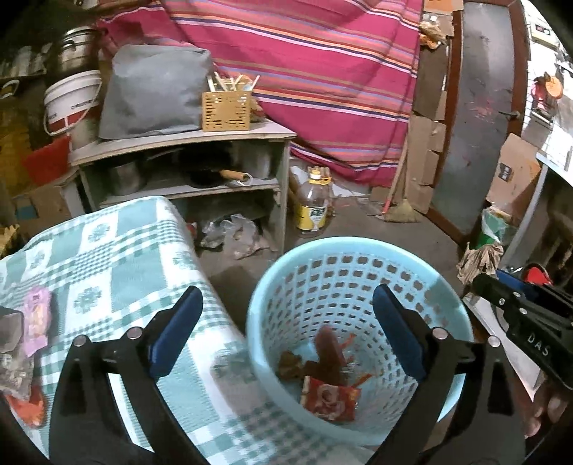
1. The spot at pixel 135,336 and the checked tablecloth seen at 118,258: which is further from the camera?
The checked tablecloth seen at 118,258
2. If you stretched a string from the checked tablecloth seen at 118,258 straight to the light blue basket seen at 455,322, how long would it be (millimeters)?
About 443mm
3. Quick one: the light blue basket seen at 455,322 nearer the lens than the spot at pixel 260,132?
Yes
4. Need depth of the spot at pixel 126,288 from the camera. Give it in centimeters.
About 20.4cm
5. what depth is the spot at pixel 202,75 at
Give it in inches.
About 21.6in
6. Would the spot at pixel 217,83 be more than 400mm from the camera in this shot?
Yes
